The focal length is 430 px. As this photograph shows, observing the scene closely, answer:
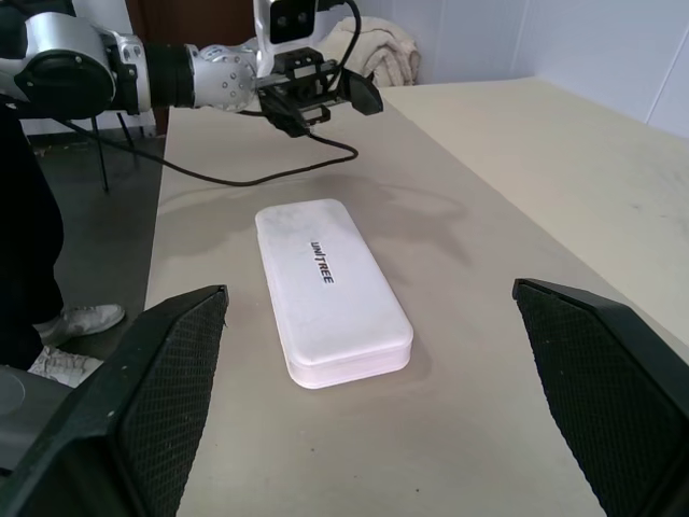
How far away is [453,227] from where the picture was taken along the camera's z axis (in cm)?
44.1

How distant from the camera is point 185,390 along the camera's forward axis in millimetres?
75

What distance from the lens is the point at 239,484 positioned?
0.752 ft

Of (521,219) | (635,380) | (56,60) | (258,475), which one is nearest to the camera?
(635,380)

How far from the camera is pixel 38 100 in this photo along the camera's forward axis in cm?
32.2

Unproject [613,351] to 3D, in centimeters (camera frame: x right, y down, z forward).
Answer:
(4.4, 1.5, 6.8)

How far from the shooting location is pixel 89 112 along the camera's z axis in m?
0.342

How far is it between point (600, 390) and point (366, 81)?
35.2 centimetres

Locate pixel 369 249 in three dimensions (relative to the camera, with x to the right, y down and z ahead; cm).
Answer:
(3.0, -0.7, 40.8)

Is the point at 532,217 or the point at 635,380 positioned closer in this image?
the point at 635,380

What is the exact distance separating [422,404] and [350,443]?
54 millimetres

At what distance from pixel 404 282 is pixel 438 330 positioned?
0.059 m

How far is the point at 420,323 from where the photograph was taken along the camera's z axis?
1.077 ft

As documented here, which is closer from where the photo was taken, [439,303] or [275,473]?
[275,473]

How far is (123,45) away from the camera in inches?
13.75

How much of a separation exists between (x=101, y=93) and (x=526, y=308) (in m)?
0.363

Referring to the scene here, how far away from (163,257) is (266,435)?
207 mm

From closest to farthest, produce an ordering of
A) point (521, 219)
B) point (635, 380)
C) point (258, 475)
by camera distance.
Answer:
point (635, 380)
point (258, 475)
point (521, 219)

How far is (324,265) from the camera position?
1.167ft

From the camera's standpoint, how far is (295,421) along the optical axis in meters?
0.261

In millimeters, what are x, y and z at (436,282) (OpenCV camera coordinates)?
(85, 22, 369)

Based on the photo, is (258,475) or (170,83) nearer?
(258,475)

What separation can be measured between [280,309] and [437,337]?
11.9cm
